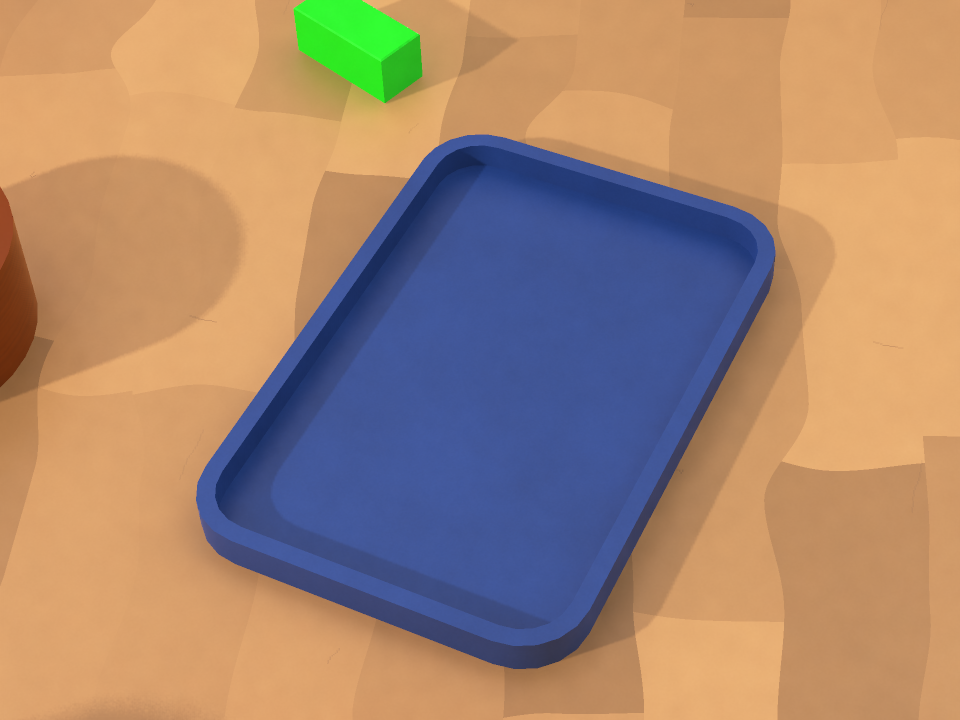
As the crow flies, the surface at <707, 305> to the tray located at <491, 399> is 95 mm.
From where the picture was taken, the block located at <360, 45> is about 883 mm away.
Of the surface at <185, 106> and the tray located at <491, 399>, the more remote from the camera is the surface at <185, 106>.
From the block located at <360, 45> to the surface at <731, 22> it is 167 mm.
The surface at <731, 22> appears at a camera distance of 922 mm.
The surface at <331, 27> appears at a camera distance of 891 mm.
